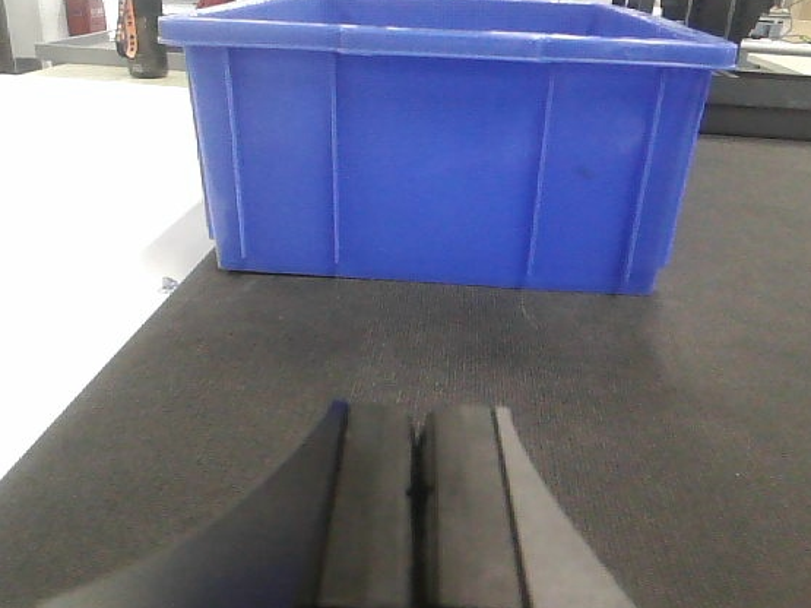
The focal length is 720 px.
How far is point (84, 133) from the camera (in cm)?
101.0
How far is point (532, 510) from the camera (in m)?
0.093
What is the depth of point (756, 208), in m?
0.736
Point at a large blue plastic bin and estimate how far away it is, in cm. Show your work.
Pixel: (449, 157)
Edges: (194, 123), (693, 153)
Apparent size = √((693 − 194)² + (153 − 123)²) = 500 px
True size ≈ 32.7 cm
Distance = focal length × true size ÷ apparent size = 720 × 32.7 ÷ 500 = 47.1 cm
